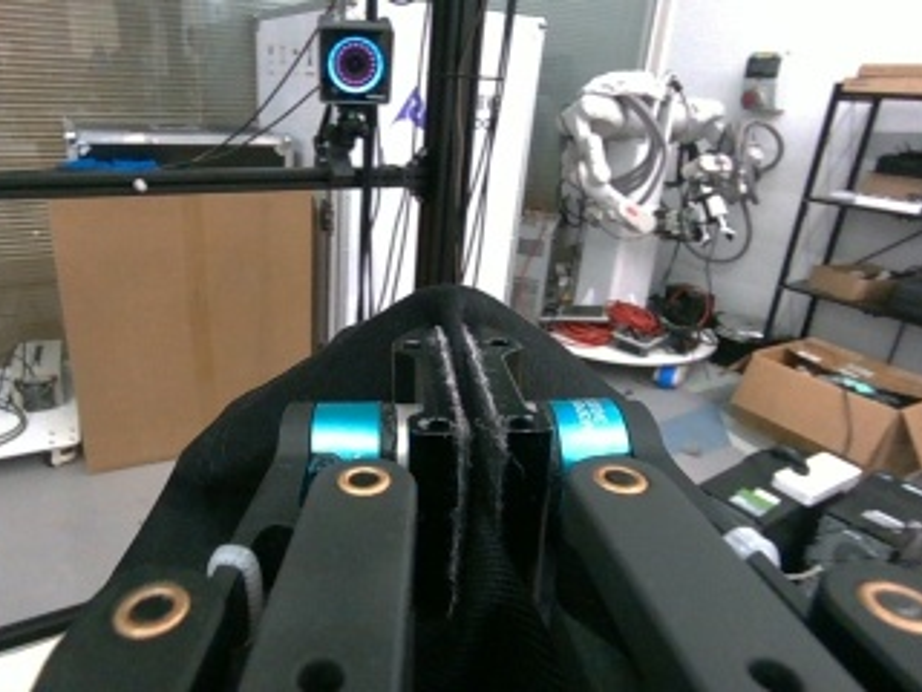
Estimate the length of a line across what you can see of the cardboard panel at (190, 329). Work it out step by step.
Actual size ≈ 73.4 cm
Edges: (67, 337), (311, 322)
Size in the image = √((311 − 67)² + (337 − 322)²) = 244 px
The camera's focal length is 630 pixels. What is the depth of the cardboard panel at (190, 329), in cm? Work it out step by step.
Distance from the camera = focal length × actual size / size in the image = 630 × 73.4 / 244 = 189.5 cm
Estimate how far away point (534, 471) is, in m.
0.081
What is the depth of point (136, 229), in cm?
178.1
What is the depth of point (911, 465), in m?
2.016
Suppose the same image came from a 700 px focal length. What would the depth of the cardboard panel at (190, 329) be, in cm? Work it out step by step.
Distance from the camera = focal length × actual size / size in the image = 700 × 73.4 / 244 = 210.6 cm
